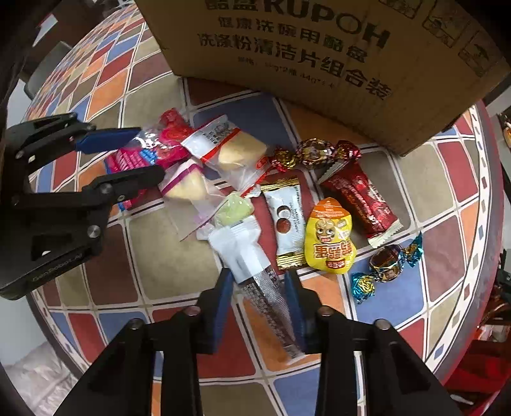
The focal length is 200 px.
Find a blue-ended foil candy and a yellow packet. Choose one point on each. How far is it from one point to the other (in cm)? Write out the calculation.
Blue-ended foil candy: pixel (387, 262), depth: about 10.6 cm
Yellow packet: pixel (331, 250), depth: about 10.9 cm
Difference in the image plane: about 4.2 cm
Depth difference = 10.9 - 10.6 = 0.3 cm
Straight-line distance = sqrt(difference in the image plane^2 + depth difference^2) = sqrt(4.2^2 + 0.3^2) = 4.2 cm
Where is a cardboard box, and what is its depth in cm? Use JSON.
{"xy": [355, 72], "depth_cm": 7.8}
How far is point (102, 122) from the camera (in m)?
0.154
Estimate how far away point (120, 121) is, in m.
0.150
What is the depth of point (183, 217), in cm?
12.8
